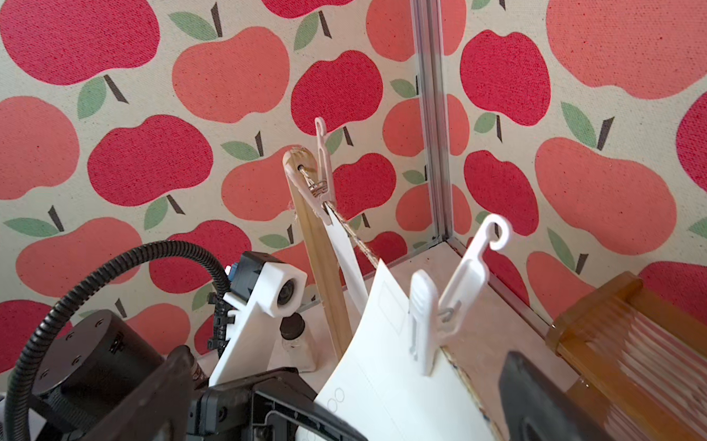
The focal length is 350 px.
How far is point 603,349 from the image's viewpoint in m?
0.317

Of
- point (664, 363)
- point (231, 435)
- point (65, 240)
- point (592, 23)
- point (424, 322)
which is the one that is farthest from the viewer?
point (65, 240)

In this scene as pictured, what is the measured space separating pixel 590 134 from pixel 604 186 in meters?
0.065

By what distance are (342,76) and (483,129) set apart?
272 millimetres

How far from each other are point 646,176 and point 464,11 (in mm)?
343

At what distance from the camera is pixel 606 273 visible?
0.528 metres

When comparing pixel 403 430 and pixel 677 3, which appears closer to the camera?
pixel 403 430

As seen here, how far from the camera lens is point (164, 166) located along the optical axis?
58.6cm

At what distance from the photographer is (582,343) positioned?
0.320m

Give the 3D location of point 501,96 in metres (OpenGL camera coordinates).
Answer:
(0.240, 0.192, -0.565)

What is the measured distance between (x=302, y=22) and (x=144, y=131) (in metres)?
0.306

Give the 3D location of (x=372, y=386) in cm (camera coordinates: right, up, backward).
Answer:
(1.1, -8.6, -21.5)

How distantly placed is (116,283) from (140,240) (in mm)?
94

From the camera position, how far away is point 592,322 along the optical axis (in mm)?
328

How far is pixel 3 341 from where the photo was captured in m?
0.637

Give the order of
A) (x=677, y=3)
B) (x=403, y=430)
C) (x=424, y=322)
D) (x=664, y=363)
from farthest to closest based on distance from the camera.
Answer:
(x=677, y=3) → (x=664, y=363) → (x=403, y=430) → (x=424, y=322)

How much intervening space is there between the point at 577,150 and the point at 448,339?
43.2 cm

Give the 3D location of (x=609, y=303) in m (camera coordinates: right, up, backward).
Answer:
(0.225, -0.066, -0.332)

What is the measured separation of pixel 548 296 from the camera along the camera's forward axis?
2.161 feet

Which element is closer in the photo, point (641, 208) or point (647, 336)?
point (647, 336)

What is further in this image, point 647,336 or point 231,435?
point 647,336

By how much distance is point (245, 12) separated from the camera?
1.689ft

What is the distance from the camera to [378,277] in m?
0.213
